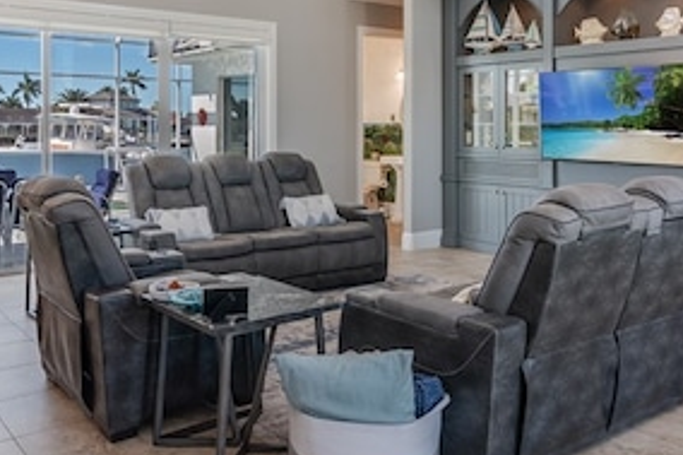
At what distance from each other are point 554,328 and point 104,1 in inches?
207

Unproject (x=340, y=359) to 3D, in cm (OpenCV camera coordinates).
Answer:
(-1, 43, 251)

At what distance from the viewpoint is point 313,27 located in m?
7.89

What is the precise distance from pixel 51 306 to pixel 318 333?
1.32 metres

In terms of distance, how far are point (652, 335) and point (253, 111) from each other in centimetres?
529

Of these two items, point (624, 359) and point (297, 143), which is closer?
point (624, 359)

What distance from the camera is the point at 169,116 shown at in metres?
7.01

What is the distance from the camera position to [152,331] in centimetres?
313

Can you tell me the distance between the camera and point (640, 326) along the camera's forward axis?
3226 millimetres

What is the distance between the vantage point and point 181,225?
5182 millimetres

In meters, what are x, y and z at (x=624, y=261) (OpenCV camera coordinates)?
(1.07, 0.11, 2.88)

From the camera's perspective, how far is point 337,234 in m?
5.72

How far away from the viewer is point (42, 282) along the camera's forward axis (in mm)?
3572

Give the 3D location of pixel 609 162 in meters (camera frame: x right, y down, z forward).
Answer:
(2.32, -0.61, 6.47)

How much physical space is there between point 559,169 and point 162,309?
4975 millimetres

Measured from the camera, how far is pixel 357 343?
124 inches

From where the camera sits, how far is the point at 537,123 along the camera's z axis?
7158 mm

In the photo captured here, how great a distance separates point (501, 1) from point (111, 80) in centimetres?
418

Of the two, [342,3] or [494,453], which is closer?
[494,453]

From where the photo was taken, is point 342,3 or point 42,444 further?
point 342,3

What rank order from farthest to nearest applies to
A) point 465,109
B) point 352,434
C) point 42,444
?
point 465,109 → point 42,444 → point 352,434

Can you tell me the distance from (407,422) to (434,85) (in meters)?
5.76

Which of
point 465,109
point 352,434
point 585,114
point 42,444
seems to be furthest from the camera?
point 465,109
